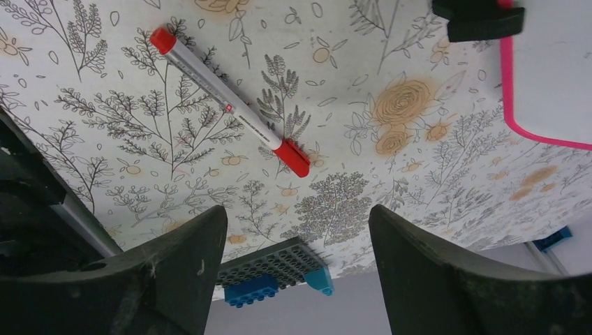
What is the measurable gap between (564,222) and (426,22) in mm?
579

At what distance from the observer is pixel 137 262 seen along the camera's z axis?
0.08 metres

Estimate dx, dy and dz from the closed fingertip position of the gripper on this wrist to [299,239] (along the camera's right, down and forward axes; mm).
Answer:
(1, 62, 203)

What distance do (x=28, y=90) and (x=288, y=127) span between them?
0.14 m

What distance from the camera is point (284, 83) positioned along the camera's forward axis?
180 millimetres

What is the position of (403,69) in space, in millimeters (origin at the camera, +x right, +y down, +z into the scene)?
(66, -64, 190)

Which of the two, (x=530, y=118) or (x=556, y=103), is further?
(x=530, y=118)

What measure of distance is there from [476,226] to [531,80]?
0.35 metres

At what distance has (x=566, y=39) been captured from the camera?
5.37 inches

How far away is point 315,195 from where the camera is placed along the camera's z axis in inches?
11.29

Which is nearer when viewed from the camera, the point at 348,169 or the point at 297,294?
the point at 348,169

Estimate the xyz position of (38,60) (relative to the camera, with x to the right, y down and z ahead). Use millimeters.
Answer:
(-123, -52, 141)

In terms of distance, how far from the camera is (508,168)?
1.071 feet

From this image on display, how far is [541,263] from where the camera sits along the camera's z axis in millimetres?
614

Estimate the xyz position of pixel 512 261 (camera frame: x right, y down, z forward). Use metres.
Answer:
(0.439, 0.186, 0.616)

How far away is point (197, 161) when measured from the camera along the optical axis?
217mm

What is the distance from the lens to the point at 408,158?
0.27 meters

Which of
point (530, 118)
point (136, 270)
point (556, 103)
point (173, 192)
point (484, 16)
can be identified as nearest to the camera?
point (136, 270)

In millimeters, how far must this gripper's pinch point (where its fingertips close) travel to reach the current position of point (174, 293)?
74

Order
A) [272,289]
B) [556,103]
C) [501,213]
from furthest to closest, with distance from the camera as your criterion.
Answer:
[501,213], [272,289], [556,103]

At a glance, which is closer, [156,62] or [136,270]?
[136,270]

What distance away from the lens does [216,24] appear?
0.476ft

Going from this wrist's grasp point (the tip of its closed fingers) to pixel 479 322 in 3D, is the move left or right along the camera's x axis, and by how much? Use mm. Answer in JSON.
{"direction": "right", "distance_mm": 36}

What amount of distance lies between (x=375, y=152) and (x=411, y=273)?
0.17m

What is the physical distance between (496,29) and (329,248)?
1.035 ft

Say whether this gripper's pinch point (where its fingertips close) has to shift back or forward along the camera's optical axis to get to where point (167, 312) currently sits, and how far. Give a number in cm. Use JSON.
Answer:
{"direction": "back", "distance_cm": 6.7}

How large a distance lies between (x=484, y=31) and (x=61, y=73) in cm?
20.5
